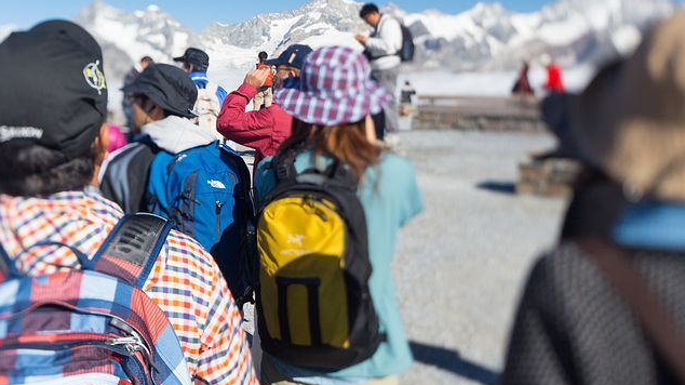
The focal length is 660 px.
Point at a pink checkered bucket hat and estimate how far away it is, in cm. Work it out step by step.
Position in the image: (334, 89)
Edge pixels: (273, 96), (390, 92)
Span in pixels = sqrt((390 - 273)^2 + (96 - 92)^2) = 117 px
Actual span: about 26.7 cm
Depth = focal length * actual span / span in pixels = 660 * 26.7 / 117 = 150.6 cm
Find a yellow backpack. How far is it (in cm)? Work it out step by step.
Position in the image: (314, 270)
Edge pixels: (292, 153), (323, 368)
Span in pixels = sqrt((323 - 292)^2 + (368 - 153)^2) = 217 px
Actual span: about 48.8 cm
Depth = focal length * actual span / span in pixels = 660 * 48.8 / 217 = 148.4 cm
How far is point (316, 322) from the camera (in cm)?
148.9
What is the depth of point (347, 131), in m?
1.488
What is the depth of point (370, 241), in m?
1.446
